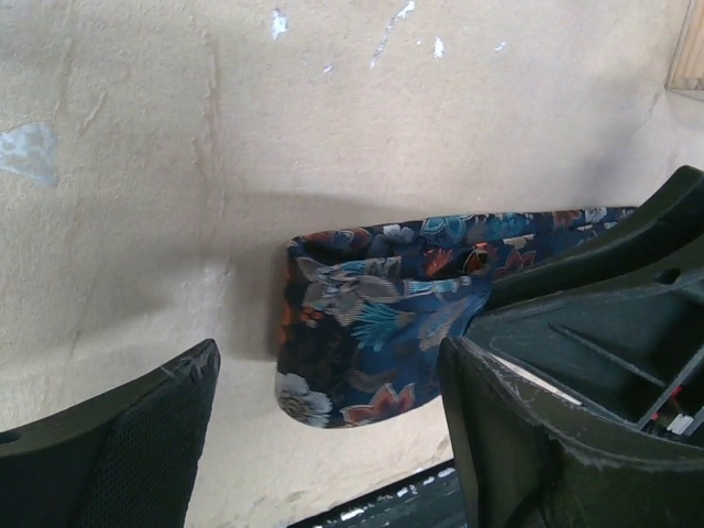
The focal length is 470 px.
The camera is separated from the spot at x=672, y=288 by 171 millimetres.
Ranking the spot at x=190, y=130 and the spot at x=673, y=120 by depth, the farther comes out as the spot at x=673, y=120.
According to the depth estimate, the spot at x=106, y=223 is 148 millimetres from the camera.
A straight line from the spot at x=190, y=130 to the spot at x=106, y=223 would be 39 millimetres long.
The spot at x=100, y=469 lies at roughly 80 millimetres from the camera.
